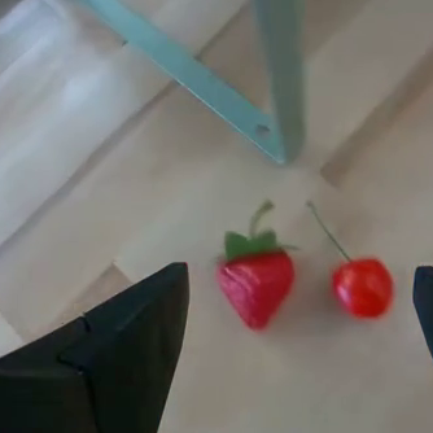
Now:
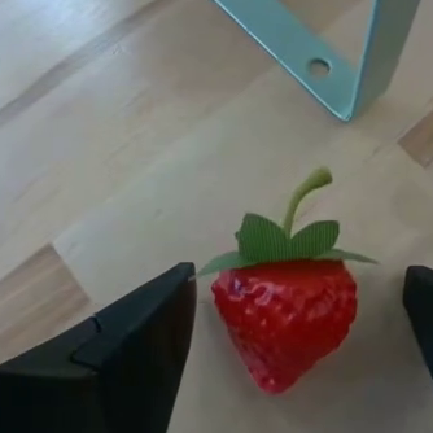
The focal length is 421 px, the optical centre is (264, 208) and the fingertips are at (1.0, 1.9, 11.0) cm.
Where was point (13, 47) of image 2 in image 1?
[66, 138]
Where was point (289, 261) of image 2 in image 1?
[253, 254]
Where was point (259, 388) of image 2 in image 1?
[248, 328]
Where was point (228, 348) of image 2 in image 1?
[229, 308]
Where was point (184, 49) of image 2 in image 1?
[178, 129]
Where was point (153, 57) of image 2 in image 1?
[159, 137]
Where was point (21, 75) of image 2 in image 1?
[75, 157]
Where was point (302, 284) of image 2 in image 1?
[260, 266]
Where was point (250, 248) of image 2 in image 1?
[231, 250]
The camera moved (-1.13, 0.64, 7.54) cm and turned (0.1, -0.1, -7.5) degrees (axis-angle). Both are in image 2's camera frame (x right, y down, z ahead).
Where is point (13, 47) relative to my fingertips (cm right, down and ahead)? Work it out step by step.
Same point in image 1: (66, 138)
Lens distortion: small
Without the rotation = (66, 138) rotated by (-0.1, 0.1, 7.5) degrees = (78, 114)
Parallax in y = 114 - 47 = 67 px
Pixels from centre = 114 - 208 = -94 px
Depth = (focal length × move down - pixels from centre × move ahead) / parallax = (421 × 0.64 - (-94) × 7.54) / 67 = (269.44 - (-708.76)) / 67 = 978.2 / 67 = 14.6 cm
Right of the camera ≈ -8.8 cm
Down from the camera ≈ -5.7 cm
Offset = (right, down, depth) - fingertips = (-8.8, -5.7, 14.6) - (1.0, 1.9, 11.0) = (-9.8, -7.6, 3.6) cm
Between the fingers? no
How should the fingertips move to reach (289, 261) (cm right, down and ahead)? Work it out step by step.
Same point in image 1: (253, 254)
Lens distortion: small
Without the rotation = (253, 254) rotated by (-0.1, 0.1, 7.5) degrees = (248, 253)
Parallax in x = 248 - 289 = -41 px
Pixels from centre = 248 - 264 = -16 px
Depth = (focal length × move right - pixels from centre × move ahead) / parallax = (421 × (-1.13) - (-16) × 7.54) / (-41) = (-475.73 - (-120.64)) / (-41) = -355.09 / (-41) = 8.7 cm
Right of the camera = (x - centre x) × depth / focal length = (289 - 264) × 8.7 / 421 = 0.5 cm
Down from the camera = (y - centre y) × depth / focal length = (261 - 208) × 8.7 / 421 = 1.1 cm
Offset = (right, down, depth) - fingertips = (0.5, 1.1, 8.7) - (1.0, 1.9, 11.0) = (-0.5, -0.8, -2.3) cm
Between the fingers? maybe
